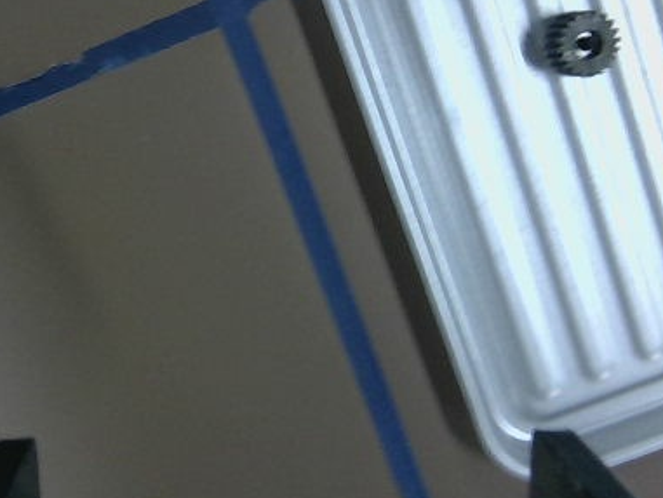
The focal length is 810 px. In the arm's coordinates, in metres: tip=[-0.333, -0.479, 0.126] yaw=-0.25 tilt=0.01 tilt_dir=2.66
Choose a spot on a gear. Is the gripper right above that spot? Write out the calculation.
Gear: at (576, 40)
Going straight down, the gripper lands at: (257, 283)
Error right in the image ≈ 0.104 m
Error up in the image ≈ 0.083 m
Image right, in the arm's axes = (cos(yaw), sin(yaw)) = (cos(-0.25), sin(-0.25)) = (0.969, -0.247)
Image up, in the arm's axes = (-sin(yaw), cos(yaw)) = (0.247, 0.969)
Move = error right × image right + error up × image up = 0.104 × (0.969, -0.247) + 0.083 × (0.247, 0.969) = (0.121, 0.055) m
New position = tip + move = (-0.333, -0.479) + (0.121, 0.055) = (-0.212, -0.424) m
Distance to move = √(0.121² + 0.055²) = 0.133 m
Lined up (within 0.02 m)? 0.133 ≥ 0.02, so no
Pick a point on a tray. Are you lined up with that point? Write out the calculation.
Tray: at (634, 269)
Going straight down, the gripper lands at: (257, 283)
Error right in the image ≈ 0.132 m
Error up in the image ≈ 0.004 m
Image right, in the arm's axes = (cos(yaw), sin(yaw)) = (cos(-0.25), sin(-0.25)) = (0.969, -0.247)
Image up, in the arm's axes = (-sin(yaw), cos(yaw)) = (0.247, 0.969)
Move = error right × image right + error up × image up = 0.132 × (0.969, -0.247) + 0.004 × (0.247, 0.969) = (0.129, -0.029) m
New position = tip + move = (-0.333, -0.479) + (0.129, -0.029) = (-0.204, -0.508) m
Distance to move = √(0.129² + (-0.029)²) = 0.132 m
Lined up (within 0.02 m)? 0.132 ≥ 0.02, so no
